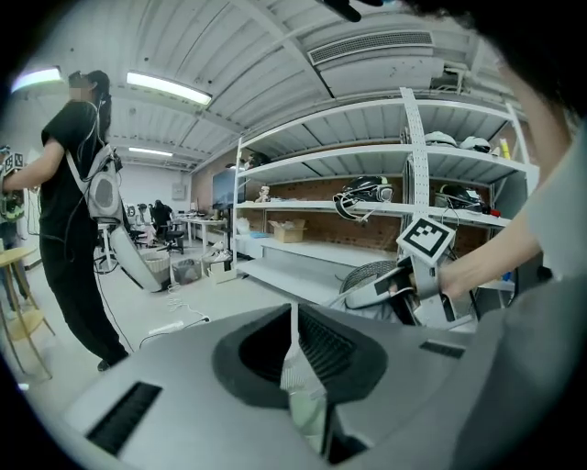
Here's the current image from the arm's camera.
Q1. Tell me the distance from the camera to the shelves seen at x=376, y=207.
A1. 2.8 ft

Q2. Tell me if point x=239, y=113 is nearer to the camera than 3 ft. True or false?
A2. false

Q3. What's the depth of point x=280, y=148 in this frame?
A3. 5.8 ft

